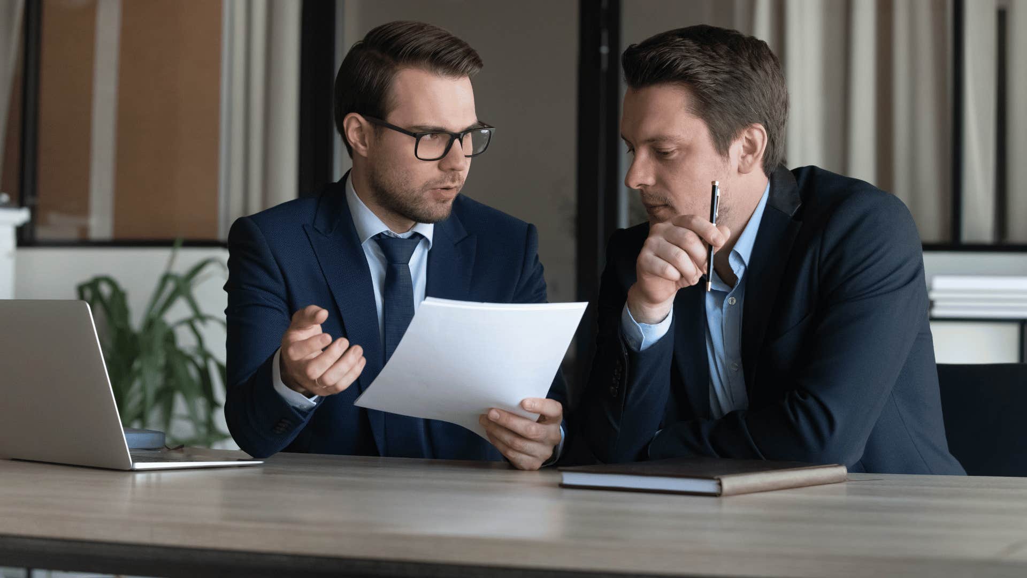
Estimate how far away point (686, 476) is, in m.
1.827
